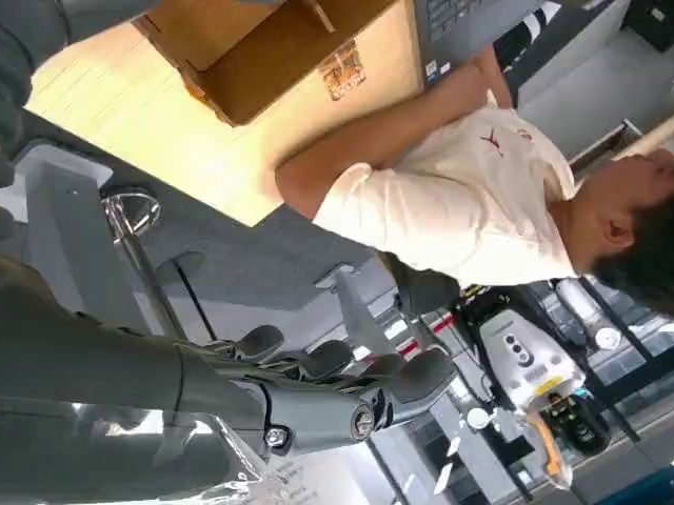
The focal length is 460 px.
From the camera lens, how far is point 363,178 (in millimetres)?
619

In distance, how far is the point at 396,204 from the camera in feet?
2.01

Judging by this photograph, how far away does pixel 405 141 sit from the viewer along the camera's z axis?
2.232 ft

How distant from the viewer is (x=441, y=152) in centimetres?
67.9

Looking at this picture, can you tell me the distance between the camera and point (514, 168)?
679 millimetres

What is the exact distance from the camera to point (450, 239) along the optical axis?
2.052 feet

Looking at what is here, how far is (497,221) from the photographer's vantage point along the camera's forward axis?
62.9 centimetres

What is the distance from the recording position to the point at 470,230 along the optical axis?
0.63m

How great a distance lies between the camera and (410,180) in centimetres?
62.8
